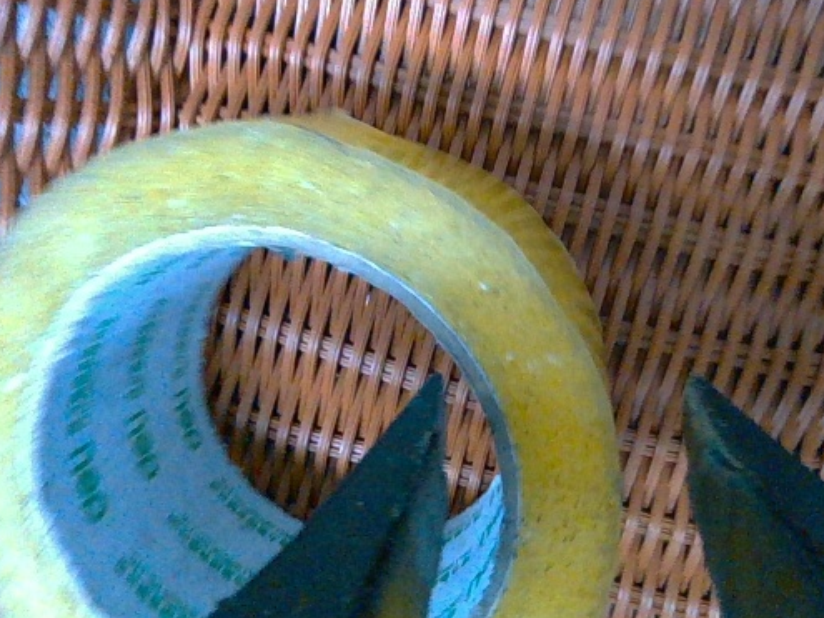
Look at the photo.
To get the basket located at (713, 85) out of the picture by the longest sideways route, do I slide it right or left?
Answer:
left
Turning the photo upside down by flipping it top to bottom, on which side would the basket located at (713, 85) appear, right or left?
Answer:
right
